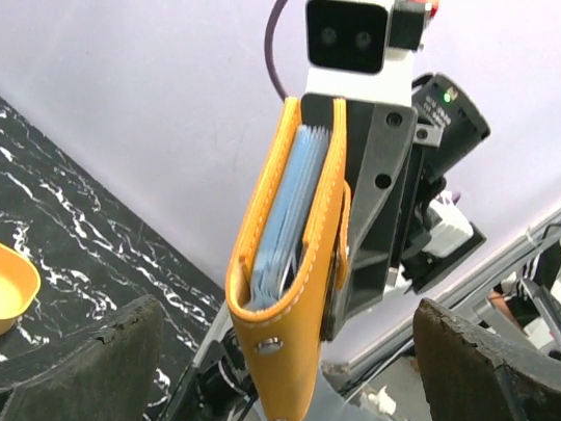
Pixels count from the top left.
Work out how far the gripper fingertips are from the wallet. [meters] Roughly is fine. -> ~0.04 meters
